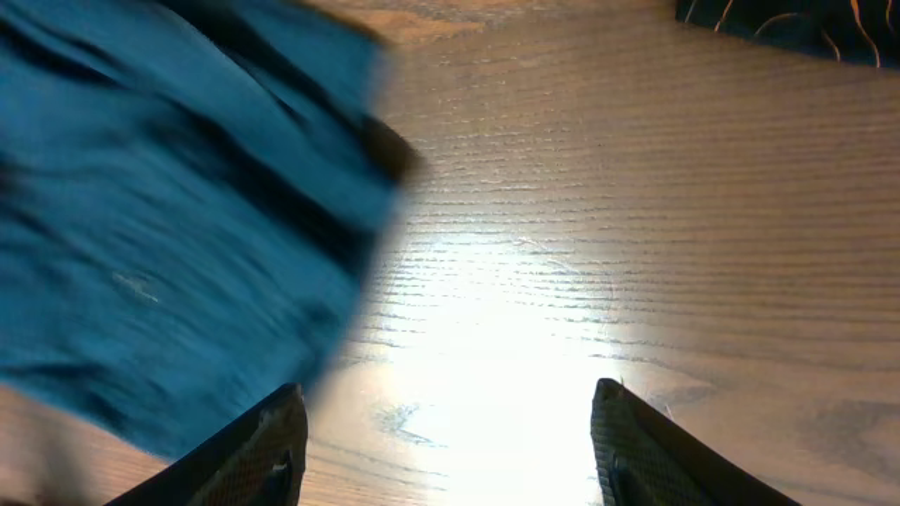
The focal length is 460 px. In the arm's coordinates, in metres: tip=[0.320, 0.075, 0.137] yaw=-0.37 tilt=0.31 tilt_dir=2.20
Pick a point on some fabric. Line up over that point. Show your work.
Fabric: pixel (198, 191)
Spot straight below the gripper: (522, 246)
Gap right in the picture ≈ -0.197 m
Gap up in the picture ≈ 0.020 m
Picture right, in the arm's axes = (cos(yaw), sin(yaw)) = (cos(-0.37), sin(-0.37)) = (0.932, -0.362)
Picture up, in the arm's axes = (-sin(yaw), cos(yaw)) = (0.362, 0.932)
Move = gap right · picture right + gap up · picture up = -0.197 · (0.932, -0.362) + 0.020 · (0.362, 0.932) = (-0.176, 0.090) m
Goal = tip + move = (0.320, 0.075) + (-0.176, 0.090) = (0.144, 0.165) m
Distance to move = √((-0.176)² + 0.090²) = 0.198 m
Lined up before the move (within 0.02 m)? 0.198 ≥ 0.02, so no
